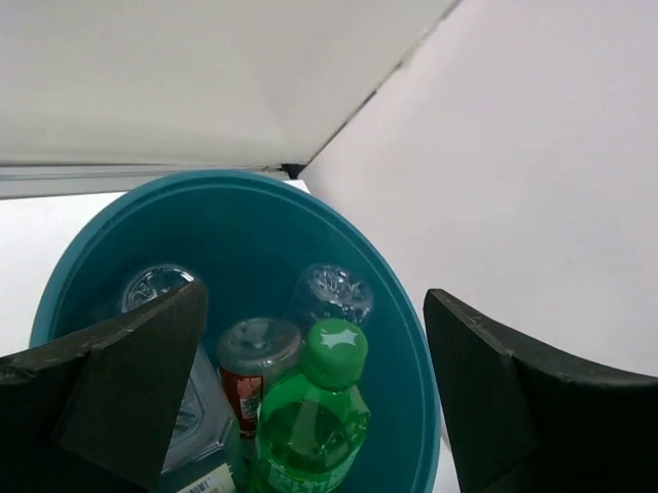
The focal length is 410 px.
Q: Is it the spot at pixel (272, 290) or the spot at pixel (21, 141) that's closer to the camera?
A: For the spot at pixel (272, 290) versus the spot at pixel (21, 141), closer to the camera is the spot at pixel (272, 290).
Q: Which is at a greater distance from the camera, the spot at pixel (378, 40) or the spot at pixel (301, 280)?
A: Looking at the spot at pixel (378, 40) and the spot at pixel (301, 280), the one further back is the spot at pixel (378, 40).
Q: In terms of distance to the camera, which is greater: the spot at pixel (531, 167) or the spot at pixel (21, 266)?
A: For the spot at pixel (531, 167) versus the spot at pixel (21, 266), the deeper object is the spot at pixel (531, 167).
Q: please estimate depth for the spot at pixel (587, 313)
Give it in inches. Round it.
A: Seen from the camera, the spot at pixel (587, 313) lies at a depth of 20 inches.
